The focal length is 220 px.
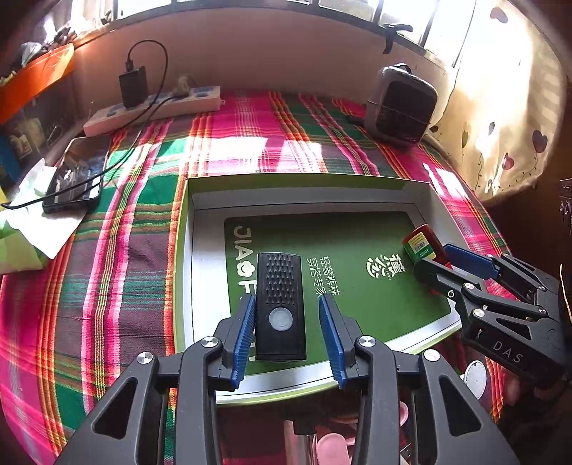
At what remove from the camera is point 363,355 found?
0.07 m

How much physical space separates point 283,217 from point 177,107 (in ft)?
0.88

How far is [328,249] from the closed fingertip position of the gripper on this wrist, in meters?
0.06

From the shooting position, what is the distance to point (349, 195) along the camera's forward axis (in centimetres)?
19.3

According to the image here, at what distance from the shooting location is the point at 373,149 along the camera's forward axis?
294 millimetres

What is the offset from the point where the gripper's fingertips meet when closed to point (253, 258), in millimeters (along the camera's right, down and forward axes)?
(-23, -24, 28)

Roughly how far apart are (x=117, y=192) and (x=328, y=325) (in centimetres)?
22.9

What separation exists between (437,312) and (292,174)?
0.17 m

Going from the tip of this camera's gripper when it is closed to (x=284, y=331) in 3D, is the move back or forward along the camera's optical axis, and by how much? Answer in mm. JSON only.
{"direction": "back", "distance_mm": 20}

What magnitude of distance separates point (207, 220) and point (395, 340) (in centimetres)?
17.3

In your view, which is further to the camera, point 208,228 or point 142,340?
point 208,228

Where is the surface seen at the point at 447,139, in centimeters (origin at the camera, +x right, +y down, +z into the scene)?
(45.3, -29.0, 44.0)

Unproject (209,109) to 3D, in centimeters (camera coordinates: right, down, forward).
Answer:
(-12.1, -21.3, 29.1)

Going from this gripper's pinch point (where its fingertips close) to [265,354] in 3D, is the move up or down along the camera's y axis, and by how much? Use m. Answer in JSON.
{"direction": "down", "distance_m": 0.022}

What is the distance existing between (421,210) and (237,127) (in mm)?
259

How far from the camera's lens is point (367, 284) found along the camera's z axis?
0.16 m

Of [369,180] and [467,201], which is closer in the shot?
[369,180]

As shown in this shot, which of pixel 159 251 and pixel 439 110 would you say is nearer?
pixel 159 251

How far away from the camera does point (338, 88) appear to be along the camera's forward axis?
400 millimetres

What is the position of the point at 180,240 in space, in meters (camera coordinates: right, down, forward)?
(-0.064, -0.001, 0.123)

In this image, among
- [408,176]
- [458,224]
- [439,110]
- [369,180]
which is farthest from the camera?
[439,110]

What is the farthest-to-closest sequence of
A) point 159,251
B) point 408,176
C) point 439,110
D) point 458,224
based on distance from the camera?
point 439,110 → point 408,176 → point 458,224 → point 159,251

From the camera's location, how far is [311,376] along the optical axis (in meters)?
0.12

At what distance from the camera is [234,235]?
0.547ft

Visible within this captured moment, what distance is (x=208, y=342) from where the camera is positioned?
0.08m

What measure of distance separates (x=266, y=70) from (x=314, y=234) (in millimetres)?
393

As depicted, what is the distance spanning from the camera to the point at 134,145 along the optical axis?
8.80 inches
